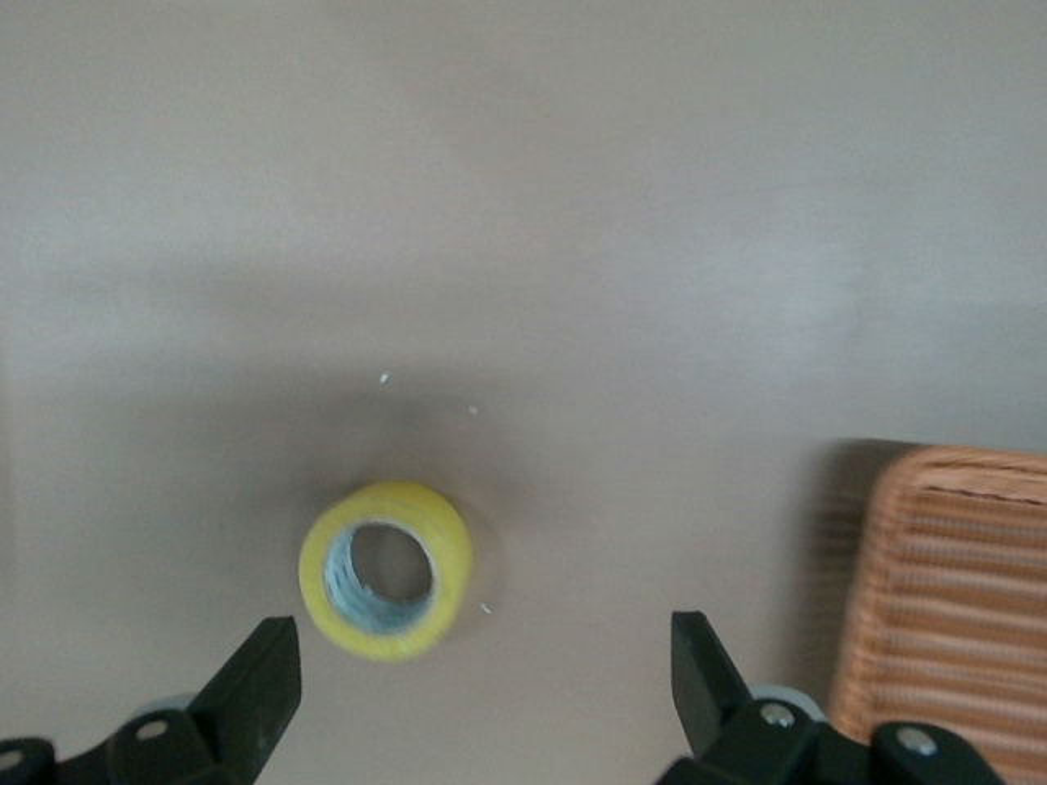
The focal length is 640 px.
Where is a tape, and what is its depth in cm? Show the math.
Position in the image: (380, 628)
Opposite edges: (386, 483), (386, 659)
Span in the image = 659 - 483 = 176 px
Real span: about 11.5 cm
Distance = focal length * real span / span in the image = 640 * 11.5 / 176 = 41.8 cm
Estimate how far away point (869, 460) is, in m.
0.422
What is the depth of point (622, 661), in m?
0.449
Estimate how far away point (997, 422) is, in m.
0.415
